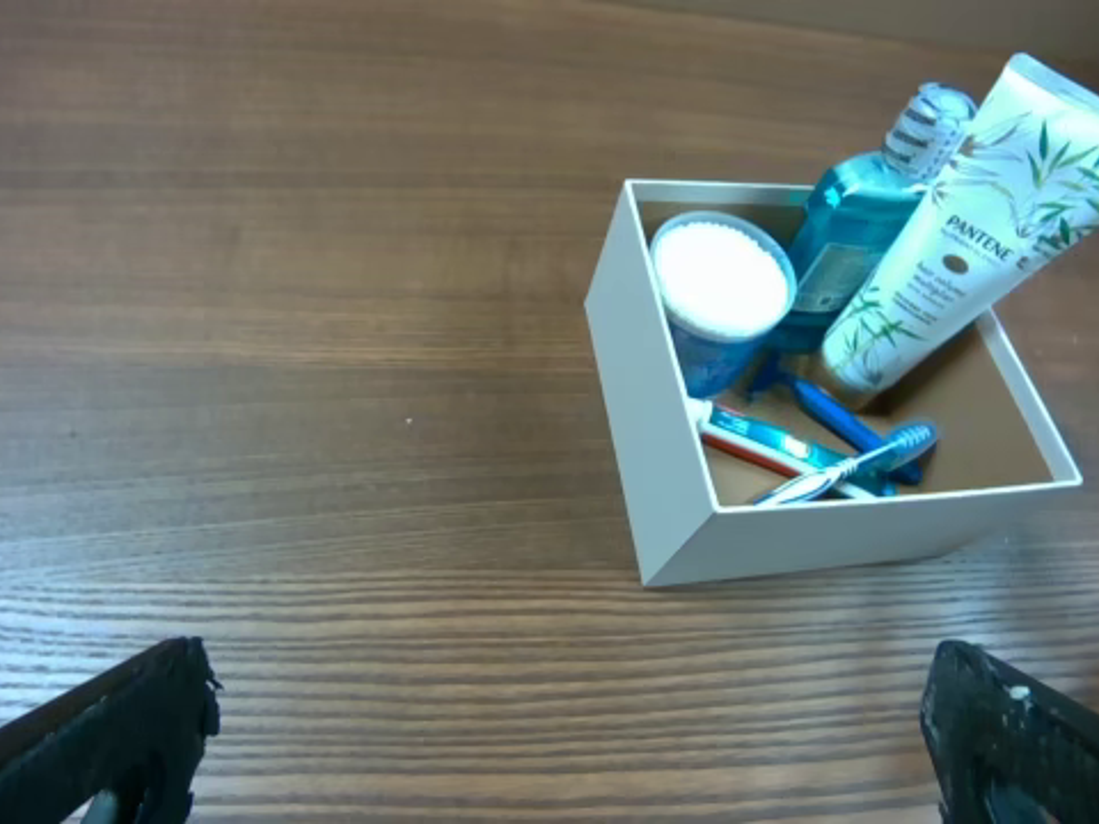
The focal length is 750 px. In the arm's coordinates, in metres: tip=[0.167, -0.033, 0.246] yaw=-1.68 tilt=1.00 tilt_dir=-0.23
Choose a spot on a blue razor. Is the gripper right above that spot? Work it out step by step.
Blue razor: pixel (823, 408)
Going straight down, the gripper lands at: (457, 799)
Error right in the picture: about 0.196 m
Error up in the picture: about 0.209 m
Picture right, in the arm's axes = (cos(yaw), sin(yaw)) = (cos(-1.68), sin(-1.68)) = (-0.109, -0.994)
Picture up, in the arm's axes = (-sin(yaw), cos(yaw)) = (0.994, -0.109)
Move = error right * picture right + error up * picture up = 0.196 * (-0.109, -0.994) + 0.209 * (0.994, -0.109) = (0.186, -0.218) m
New position = tip + move = (0.167, -0.033) + (0.186, -0.218) = (0.353, -0.251) m
Distance to move = sqrt(0.186^2 + (-0.218)^2) = 0.287 m
Lined up (within 0.02 m)? 0.287 >= 0.02, so no
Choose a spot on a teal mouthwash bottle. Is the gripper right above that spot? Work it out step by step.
Teal mouthwash bottle: pixel (862, 202)
Going straight down, the gripper lands at: (457, 799)
Error right in the picture: about 0.172 m
Error up in the picture: about 0.260 m
Picture right, in the arm's axes = (cos(yaw), sin(yaw)) = (cos(-1.68), sin(-1.68)) = (-0.109, -0.994)
Picture up, in the arm's axes = (-sin(yaw), cos(yaw)) = (0.994, -0.109)
Move = error right * picture right + error up * picture up = 0.172 * (-0.109, -0.994) + 0.260 * (0.994, -0.109) = (0.240, -0.199) m
New position = tip + move = (0.167, -0.033) + (0.240, -0.199) = (0.407, -0.232) m
Distance to move = sqrt(0.240^2 + (-0.199)^2) = 0.312 m
Lined up (within 0.02 m)? 0.312 >= 0.02, so no
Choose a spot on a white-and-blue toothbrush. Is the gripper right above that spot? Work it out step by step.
White-and-blue toothbrush: pixel (907, 442)
Going straight down, the gripper lands at: (457, 799)
Error right in the picture: about 0.233 m
Error up in the picture: about 0.178 m
Picture right, in the arm's axes = (cos(yaw), sin(yaw)) = (cos(-1.68), sin(-1.68)) = (-0.109, -0.994)
Picture up, in the arm's axes = (-sin(yaw), cos(yaw)) = (0.994, -0.109)
Move = error right * picture right + error up * picture up = 0.233 * (-0.109, -0.994) + 0.178 * (0.994, -0.109) = (0.152, -0.251) m
New position = tip + move = (0.167, -0.033) + (0.152, -0.251) = (0.319, -0.284) m
Distance to move = sqrt(0.152^2 + (-0.251)^2) = 0.293 m
Lined up (within 0.02 m)? 0.293 >= 0.02, so no
